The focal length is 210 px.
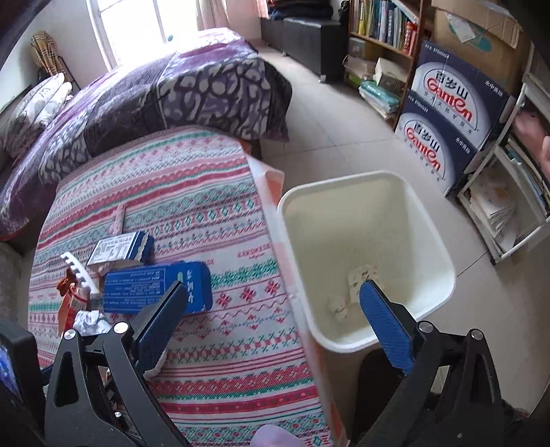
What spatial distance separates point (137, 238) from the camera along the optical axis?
0.240 metres

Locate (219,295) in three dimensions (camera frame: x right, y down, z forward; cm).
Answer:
(-6.2, 8.0, 22.3)

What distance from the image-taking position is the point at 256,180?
303 millimetres

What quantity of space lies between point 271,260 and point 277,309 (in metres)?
0.057

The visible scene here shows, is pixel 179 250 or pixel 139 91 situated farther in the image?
pixel 139 91

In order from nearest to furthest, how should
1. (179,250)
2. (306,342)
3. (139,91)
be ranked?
(306,342) → (179,250) → (139,91)

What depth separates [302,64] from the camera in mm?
1122

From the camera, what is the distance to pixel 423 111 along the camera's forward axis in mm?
537

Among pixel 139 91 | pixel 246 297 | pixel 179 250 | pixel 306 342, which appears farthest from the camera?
pixel 139 91

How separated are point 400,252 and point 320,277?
17.6 centimetres

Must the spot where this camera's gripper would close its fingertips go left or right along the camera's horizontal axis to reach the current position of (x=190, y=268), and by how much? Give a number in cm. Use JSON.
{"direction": "left", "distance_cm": 8.8}

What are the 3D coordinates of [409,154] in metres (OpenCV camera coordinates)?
(0.536, -0.280, 0.689)

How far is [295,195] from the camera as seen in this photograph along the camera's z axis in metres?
0.289

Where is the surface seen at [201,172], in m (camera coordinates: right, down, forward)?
(-0.117, -0.082, 0.315)

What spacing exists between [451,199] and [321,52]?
0.939 meters

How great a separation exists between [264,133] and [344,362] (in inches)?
23.14

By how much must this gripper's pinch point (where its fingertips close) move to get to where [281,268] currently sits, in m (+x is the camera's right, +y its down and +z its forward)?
(0.006, 0.012, 0.105)

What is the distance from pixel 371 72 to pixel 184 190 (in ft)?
3.335

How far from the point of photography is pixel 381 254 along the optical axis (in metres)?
0.397

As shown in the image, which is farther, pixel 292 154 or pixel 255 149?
pixel 292 154

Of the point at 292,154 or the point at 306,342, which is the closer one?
the point at 306,342

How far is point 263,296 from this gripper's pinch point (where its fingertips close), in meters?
0.101

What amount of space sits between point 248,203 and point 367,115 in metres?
0.864

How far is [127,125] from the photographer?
1.306 ft

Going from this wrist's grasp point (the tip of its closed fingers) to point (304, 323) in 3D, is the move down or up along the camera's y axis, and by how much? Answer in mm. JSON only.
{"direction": "down", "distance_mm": 67}

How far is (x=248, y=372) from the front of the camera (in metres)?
0.178

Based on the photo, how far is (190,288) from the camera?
193 millimetres
